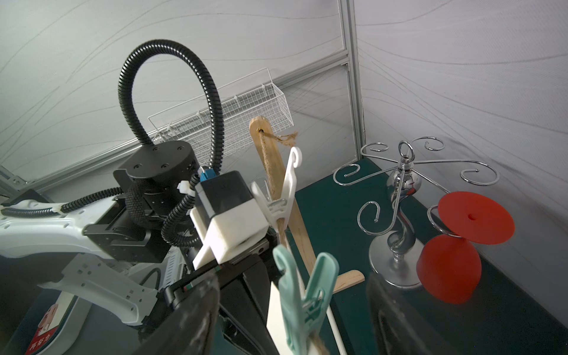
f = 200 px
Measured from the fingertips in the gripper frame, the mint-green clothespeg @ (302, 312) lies 0.005 metres right, 0.010 metres down and 0.005 metres back.
